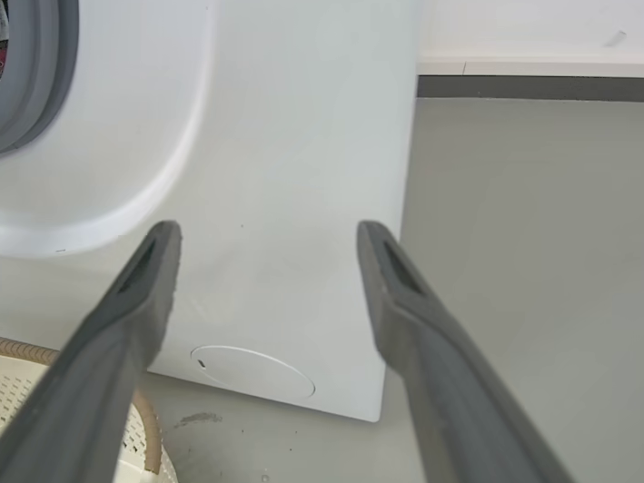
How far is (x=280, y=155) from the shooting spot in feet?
0.64

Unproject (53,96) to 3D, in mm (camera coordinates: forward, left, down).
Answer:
(217, 144, -78)

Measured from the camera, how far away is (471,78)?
778 mm

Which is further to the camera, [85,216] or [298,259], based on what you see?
[85,216]

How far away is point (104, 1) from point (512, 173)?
625mm

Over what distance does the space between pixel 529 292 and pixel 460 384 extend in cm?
52.5

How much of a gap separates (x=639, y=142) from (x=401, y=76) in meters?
0.70

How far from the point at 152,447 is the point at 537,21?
75.4 cm

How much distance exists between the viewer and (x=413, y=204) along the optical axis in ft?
2.15

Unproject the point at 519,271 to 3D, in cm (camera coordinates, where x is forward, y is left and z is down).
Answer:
(57.1, -23.3, 3.5)

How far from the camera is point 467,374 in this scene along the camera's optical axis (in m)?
0.08

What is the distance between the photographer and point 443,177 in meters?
0.69

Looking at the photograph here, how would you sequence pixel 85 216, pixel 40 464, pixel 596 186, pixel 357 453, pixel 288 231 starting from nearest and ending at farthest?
pixel 40 464
pixel 288 231
pixel 85 216
pixel 357 453
pixel 596 186

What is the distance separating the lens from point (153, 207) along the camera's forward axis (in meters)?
0.24

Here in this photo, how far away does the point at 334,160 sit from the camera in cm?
19.4

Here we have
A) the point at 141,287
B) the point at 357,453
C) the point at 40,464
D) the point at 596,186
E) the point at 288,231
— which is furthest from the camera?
the point at 596,186

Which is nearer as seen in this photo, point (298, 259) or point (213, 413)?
point (298, 259)

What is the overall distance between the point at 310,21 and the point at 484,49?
691 mm

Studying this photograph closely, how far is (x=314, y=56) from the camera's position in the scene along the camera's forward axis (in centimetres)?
15.7

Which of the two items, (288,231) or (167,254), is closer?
(167,254)

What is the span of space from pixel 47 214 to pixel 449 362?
315 mm

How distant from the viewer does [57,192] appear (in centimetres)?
28.0

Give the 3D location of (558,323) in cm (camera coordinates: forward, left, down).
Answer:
(52.6, -25.4, 8.8)
